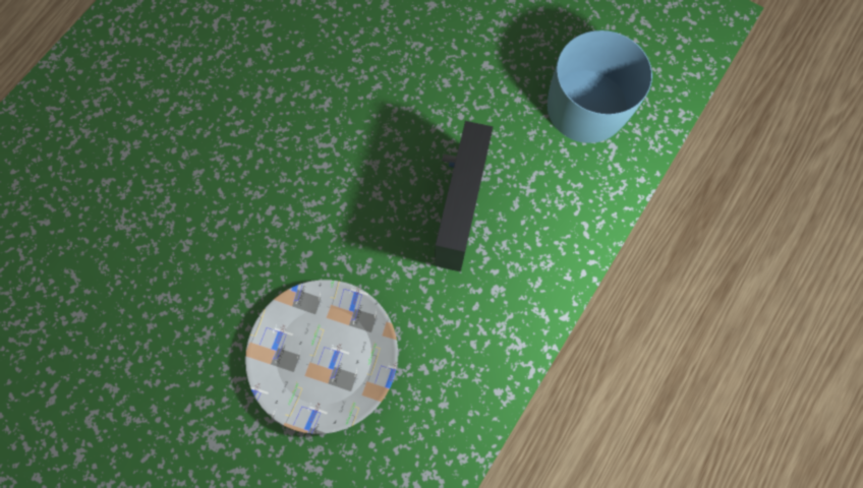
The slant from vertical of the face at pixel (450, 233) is 90 degrees.
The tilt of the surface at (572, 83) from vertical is 90 degrees.
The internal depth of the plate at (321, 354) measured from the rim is 0.02 m.
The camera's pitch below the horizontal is 75 degrees.
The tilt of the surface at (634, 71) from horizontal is 88 degrees.
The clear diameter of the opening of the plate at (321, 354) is 0.22 m.
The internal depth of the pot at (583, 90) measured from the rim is 0.11 m.
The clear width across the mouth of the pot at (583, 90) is 0.14 m.
